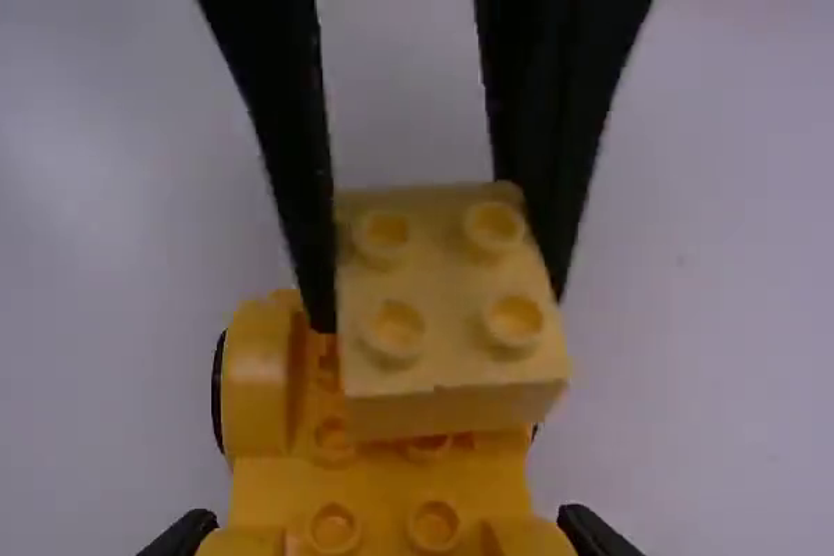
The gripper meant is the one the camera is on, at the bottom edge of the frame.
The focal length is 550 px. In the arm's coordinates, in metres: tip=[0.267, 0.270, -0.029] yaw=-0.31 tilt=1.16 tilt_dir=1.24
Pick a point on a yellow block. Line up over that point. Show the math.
Yellow block: at (449, 323)
Spot straight below the gripper: (394, 540)
Error right in the image ≈ 0.007 m
Error up in the image ≈ 0.018 m
Image right, in the arm's axes = (cos(yaw), sin(yaw)) = (cos(-0.31), sin(-0.31)) = (0.952, -0.305)
Image up, in the arm's axes = (-sin(yaw), cos(yaw)) = (0.305, 0.952)
Move = error right * image right + error up * image up = 0.007 * (0.952, -0.305) + 0.018 * (0.305, 0.952) = (0.012, 0.015) m
New position = tip + move = (0.267, 0.270) + (0.012, 0.015) = (0.279, 0.285) m
Distance to move = sqrt(0.012^2 + 0.015^2) = 0.019 m
Lined up before the move (within 0.02 m)? 0.019 < 0.02, so yes
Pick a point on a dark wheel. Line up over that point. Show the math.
Dark wheel: at (217, 378)
Spot straight below the gripper: (394, 540)
Error right in the image ≈ -0.031 m
Error up in the image ≈ 0.021 m
Image right, in the arm's axes = (cos(yaw), sin(yaw)) = (cos(-0.31), sin(-0.31)) = (0.952, -0.305)
Image up, in the arm's axes = (-sin(yaw), cos(yaw)) = (0.305, 0.952)
Move = error right * image right + error up * image up = -0.031 * (0.952, -0.305) + 0.021 * (0.305, 0.952) = (-0.023, 0.029) m
New position = tip + move = (0.267, 0.270) + (-0.023, 0.029) = (0.244, 0.299) m
Distance to move = sqrt((-0.023)^2 + 0.029^2) = 0.037 m
Lined up before the move (within 0.02 m)? 0.037 >= 0.02, so no
